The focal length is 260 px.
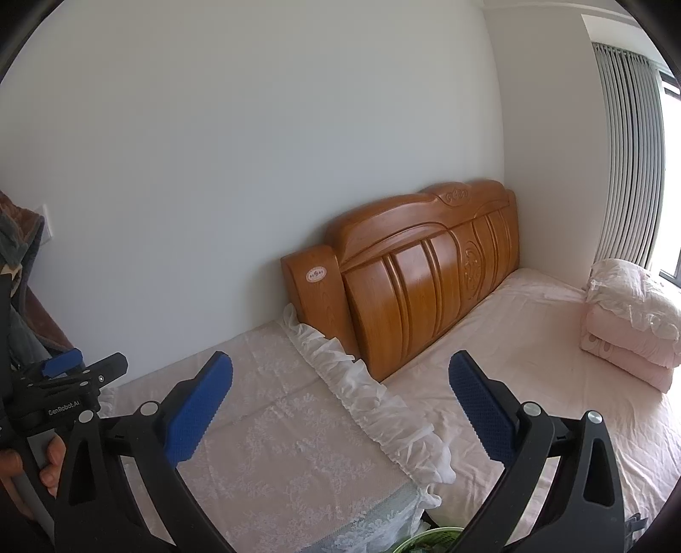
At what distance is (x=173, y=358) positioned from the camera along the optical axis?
62.3 centimetres

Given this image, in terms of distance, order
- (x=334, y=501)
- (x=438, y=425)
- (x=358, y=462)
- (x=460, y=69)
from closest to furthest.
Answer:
(x=334, y=501) → (x=358, y=462) → (x=438, y=425) → (x=460, y=69)

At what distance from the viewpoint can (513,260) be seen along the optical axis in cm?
134.7

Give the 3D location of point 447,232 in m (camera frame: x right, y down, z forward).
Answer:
(0.423, -0.185, 0.955)

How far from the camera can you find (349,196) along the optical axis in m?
0.791

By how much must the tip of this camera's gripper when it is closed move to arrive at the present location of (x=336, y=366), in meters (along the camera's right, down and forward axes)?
(-0.009, 0.152, 0.428)

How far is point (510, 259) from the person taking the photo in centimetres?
131.2

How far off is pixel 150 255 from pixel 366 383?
58.7 cm

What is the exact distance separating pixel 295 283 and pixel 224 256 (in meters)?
0.203

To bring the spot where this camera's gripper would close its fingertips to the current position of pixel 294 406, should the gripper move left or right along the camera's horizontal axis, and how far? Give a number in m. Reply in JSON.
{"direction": "left", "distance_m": 0.091}

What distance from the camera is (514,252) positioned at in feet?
4.374

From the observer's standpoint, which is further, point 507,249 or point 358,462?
point 507,249

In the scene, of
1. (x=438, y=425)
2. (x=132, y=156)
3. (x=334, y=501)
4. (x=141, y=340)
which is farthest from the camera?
(x=438, y=425)

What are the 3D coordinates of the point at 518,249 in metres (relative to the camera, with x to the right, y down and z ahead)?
(1.138, -0.199, 1.385)

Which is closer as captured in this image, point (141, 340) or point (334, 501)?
point (334, 501)

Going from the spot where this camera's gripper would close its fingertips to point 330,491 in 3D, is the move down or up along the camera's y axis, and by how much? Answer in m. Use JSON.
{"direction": "down", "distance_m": 0.295}

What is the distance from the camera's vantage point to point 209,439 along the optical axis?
40.8cm

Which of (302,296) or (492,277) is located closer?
(302,296)

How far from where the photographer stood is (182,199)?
20.87 inches

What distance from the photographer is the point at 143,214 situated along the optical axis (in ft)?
1.584

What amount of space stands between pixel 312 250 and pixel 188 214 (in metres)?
0.343

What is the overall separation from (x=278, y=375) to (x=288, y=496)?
0.947 feet

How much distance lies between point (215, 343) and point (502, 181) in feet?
5.769

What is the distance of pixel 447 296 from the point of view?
38.10 inches

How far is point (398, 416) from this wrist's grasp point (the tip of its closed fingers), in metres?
0.364

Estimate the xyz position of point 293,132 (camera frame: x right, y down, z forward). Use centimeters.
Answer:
(-12.6, -40.1, 62.5)

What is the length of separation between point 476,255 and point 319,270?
0.763m
